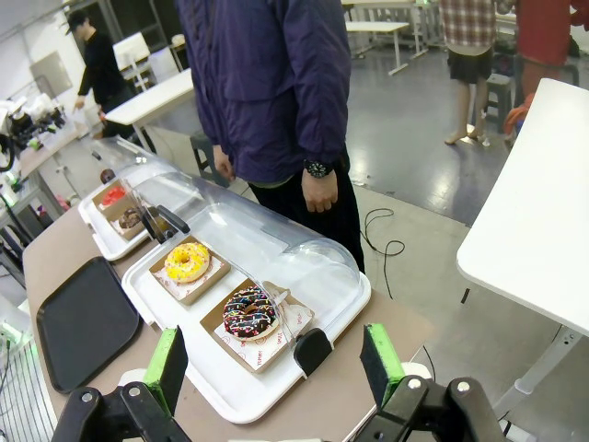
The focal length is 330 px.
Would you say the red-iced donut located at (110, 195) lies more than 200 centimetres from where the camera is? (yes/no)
no

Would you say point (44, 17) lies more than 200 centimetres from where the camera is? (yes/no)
yes

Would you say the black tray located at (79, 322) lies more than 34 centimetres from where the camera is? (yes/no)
yes

